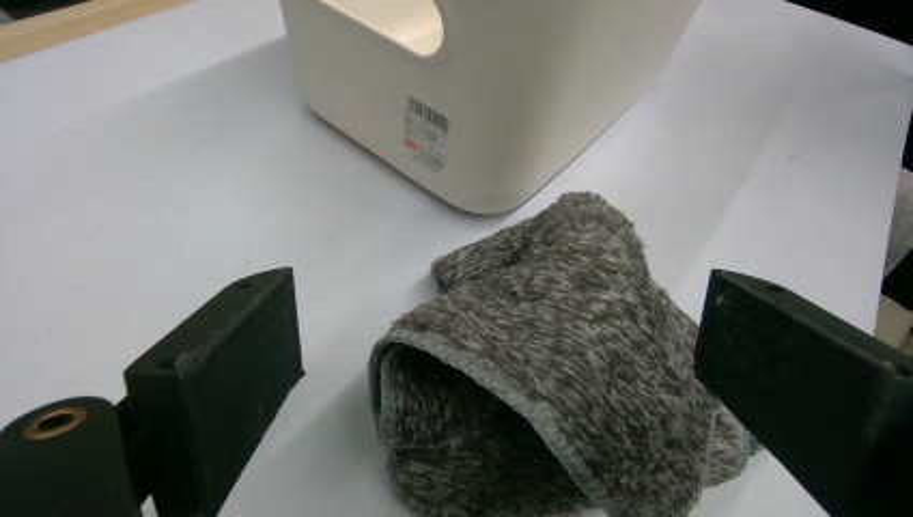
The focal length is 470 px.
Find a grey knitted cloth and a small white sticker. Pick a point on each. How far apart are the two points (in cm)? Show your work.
Grey knitted cloth: at (550, 414), depth ≈ 11.3 cm
Small white sticker: at (427, 128), depth ≈ 22.4 cm
Difference across the image ≈ 10.7 cm
Depth difference = 22.4 − 11.3 = 11.1 cm
Distance = √(difference across the image² + depth difference²) = √(10.7² + 11.1²) = 15.4 cm
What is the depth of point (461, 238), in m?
0.25
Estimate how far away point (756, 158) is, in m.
0.33
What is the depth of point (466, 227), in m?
0.26
